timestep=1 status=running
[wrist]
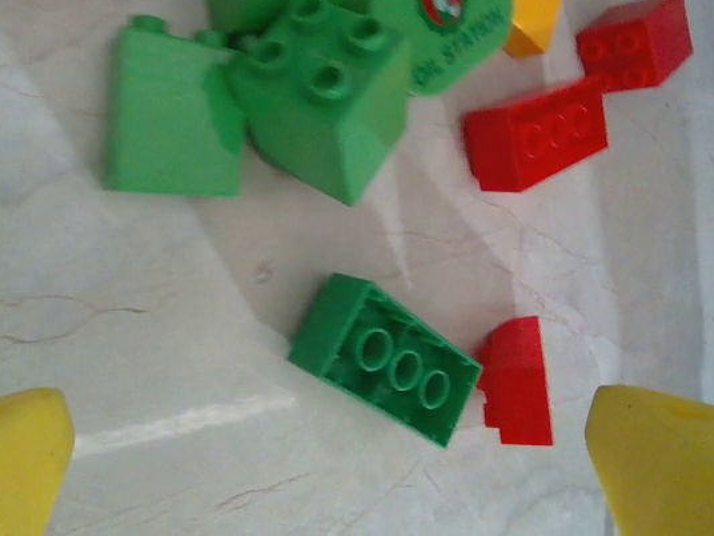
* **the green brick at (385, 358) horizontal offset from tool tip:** 18 mm to the right
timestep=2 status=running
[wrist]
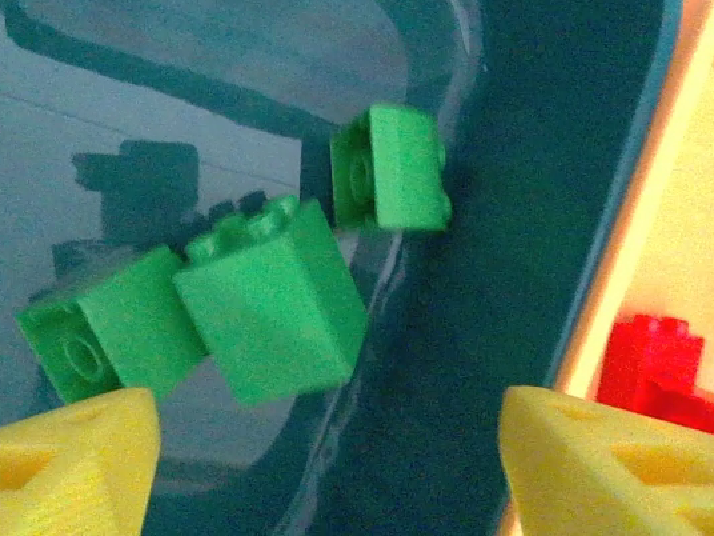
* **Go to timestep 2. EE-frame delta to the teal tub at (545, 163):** 58 mm to the right, 25 mm up, 61 mm forward
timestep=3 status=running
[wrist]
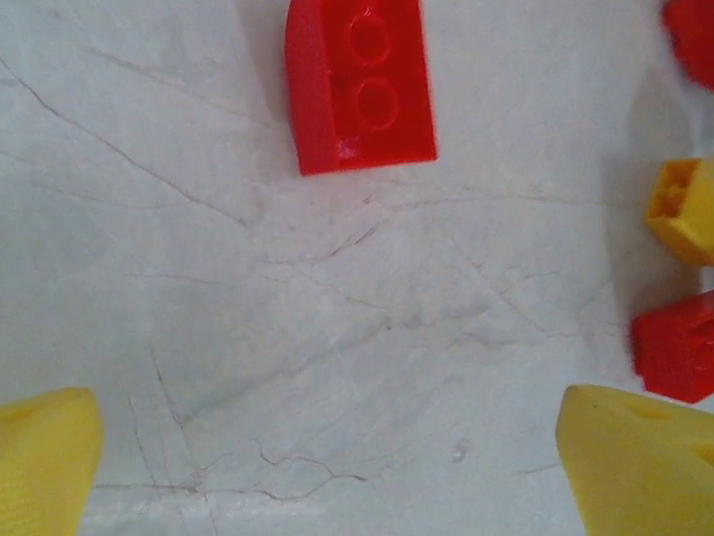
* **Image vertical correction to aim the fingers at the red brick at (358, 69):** Up
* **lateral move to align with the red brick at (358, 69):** 8 mm to the right
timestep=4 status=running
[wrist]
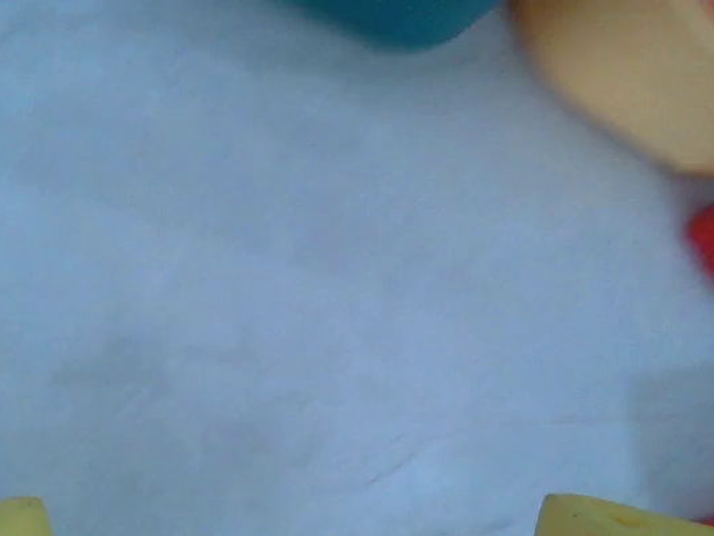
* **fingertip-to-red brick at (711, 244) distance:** 245 mm
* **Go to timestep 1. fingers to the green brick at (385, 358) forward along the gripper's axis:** 56 mm
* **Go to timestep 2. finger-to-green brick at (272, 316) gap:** 34 mm
